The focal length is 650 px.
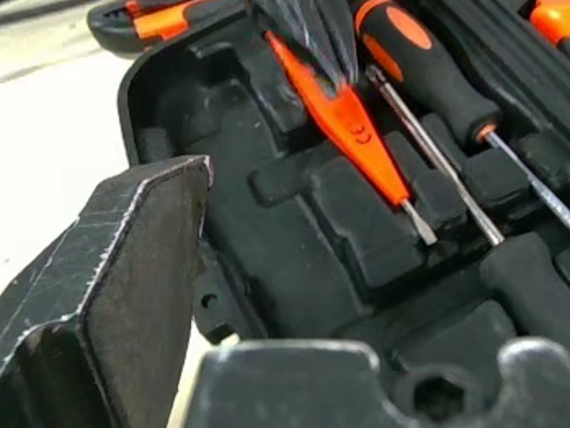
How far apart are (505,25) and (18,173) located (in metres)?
0.207

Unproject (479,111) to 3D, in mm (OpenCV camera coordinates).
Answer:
(69, -36, 224)

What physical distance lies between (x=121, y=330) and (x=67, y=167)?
0.225 meters

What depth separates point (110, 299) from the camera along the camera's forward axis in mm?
66

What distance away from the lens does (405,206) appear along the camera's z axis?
21.2 centimetres

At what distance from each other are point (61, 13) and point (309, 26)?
0.181m

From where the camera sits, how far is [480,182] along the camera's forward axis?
209mm

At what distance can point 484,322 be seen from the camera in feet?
0.605

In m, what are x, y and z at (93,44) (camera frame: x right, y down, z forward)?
(-0.091, -0.082, 0.320)

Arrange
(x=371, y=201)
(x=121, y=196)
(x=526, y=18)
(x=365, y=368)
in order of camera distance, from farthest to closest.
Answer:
1. (x=526, y=18)
2. (x=371, y=201)
3. (x=121, y=196)
4. (x=365, y=368)

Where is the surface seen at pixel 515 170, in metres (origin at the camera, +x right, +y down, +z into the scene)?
(0.077, -0.014, 0.209)

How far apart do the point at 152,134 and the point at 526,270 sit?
143 millimetres

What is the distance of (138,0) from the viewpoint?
0.308 meters

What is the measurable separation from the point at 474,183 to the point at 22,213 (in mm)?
177

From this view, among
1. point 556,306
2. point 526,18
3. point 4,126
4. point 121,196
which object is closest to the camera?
point 121,196

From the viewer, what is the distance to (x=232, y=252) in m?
0.235

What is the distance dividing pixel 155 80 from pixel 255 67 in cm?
4.2

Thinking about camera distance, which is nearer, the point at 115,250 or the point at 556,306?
the point at 115,250

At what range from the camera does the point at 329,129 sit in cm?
23.5

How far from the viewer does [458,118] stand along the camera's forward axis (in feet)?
0.743

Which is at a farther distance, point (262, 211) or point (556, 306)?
point (262, 211)

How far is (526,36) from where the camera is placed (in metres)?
0.234

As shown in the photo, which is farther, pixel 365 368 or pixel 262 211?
pixel 262 211
